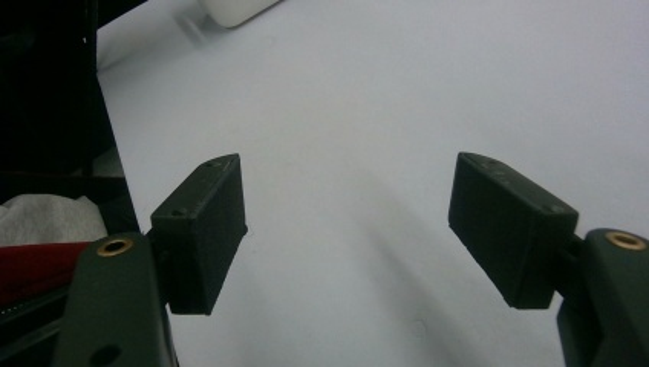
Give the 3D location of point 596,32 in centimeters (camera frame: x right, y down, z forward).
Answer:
(17.2, -9.5, 20.9)

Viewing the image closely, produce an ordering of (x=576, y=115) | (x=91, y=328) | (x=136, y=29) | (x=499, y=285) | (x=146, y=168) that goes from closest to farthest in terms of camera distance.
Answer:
(x=91, y=328) → (x=499, y=285) → (x=576, y=115) → (x=146, y=168) → (x=136, y=29)

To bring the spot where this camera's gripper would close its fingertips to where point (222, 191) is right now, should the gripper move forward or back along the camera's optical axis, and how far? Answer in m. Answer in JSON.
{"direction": "back", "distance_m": 0.025}

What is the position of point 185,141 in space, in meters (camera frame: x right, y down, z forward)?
(-0.110, -0.033, 0.265)

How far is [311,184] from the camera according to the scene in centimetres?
20.3

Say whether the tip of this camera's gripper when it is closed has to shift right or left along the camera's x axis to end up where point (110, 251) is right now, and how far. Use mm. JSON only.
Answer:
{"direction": "left", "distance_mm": 54}

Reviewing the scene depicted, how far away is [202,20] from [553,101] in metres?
0.376

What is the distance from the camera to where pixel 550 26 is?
0.224 meters

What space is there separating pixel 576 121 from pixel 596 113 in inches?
0.43

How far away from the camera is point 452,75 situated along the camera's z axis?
0.731 ft

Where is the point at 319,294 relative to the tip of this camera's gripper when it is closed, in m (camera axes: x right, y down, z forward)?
(-0.011, 0.047, 0.049)

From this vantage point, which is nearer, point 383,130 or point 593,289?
point 593,289

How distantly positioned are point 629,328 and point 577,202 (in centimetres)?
12.5

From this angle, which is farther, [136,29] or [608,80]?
[136,29]

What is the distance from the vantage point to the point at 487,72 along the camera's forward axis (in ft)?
0.706

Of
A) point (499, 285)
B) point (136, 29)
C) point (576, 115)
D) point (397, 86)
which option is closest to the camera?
point (499, 285)

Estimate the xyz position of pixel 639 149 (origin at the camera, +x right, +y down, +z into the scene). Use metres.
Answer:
(0.150, -0.016, 0.158)

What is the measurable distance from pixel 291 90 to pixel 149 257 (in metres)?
0.217

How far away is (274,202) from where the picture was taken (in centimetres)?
20.3

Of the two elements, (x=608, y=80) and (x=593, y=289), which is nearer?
(x=593, y=289)

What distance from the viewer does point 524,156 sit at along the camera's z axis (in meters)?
0.173

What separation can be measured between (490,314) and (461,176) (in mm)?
71

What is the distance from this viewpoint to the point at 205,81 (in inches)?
12.25

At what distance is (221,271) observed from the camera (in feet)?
0.277

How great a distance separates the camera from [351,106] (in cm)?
23.4

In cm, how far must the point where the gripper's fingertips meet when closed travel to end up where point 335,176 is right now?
8.9
